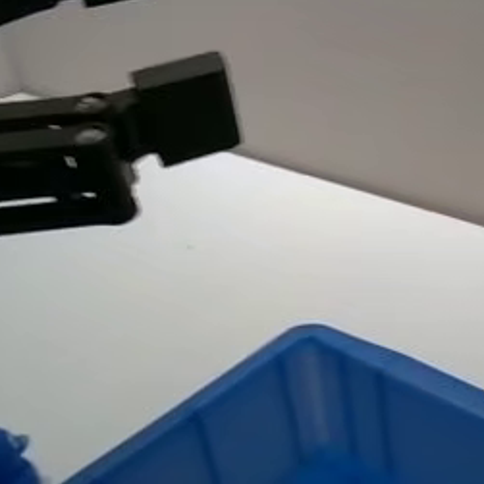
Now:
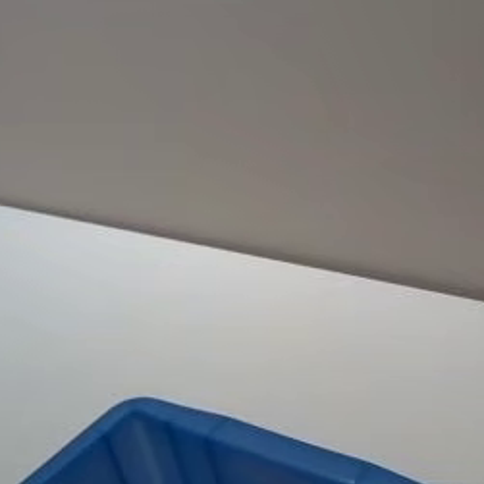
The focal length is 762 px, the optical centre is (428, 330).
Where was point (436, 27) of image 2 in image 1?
out of view
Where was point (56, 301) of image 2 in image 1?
[223, 231]
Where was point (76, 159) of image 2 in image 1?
[252, 95]
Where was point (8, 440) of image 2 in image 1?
[173, 356]
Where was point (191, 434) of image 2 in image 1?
[363, 367]
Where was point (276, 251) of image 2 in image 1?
[438, 204]
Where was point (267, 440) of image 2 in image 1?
[440, 382]
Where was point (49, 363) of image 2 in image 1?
[213, 288]
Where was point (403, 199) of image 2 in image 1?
out of view
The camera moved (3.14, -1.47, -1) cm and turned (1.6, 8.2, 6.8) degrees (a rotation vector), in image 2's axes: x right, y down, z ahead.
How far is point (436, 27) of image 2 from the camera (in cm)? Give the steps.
In image 1: out of view, so can't triangulate
Depth: about 44.5 cm
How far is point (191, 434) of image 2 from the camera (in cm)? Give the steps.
In image 1: (363, 367)
Lens distortion: small
With the camera's turn undone = (363, 367) rotated by (-1.6, -8.2, -6.8) degrees = (257, 404)
Disparity in x = 257 - 191 = 66 px
Pixels from centre = 257 - 428 = -171 px
Depth = (focal length * move right - pixels from centre * move ahead) / disparity = (762 * 3.14 - (-171) * (-1)) / 66 = (2392.68 - 171) / 66 = 2221.68 / 66 = 33.7 cm
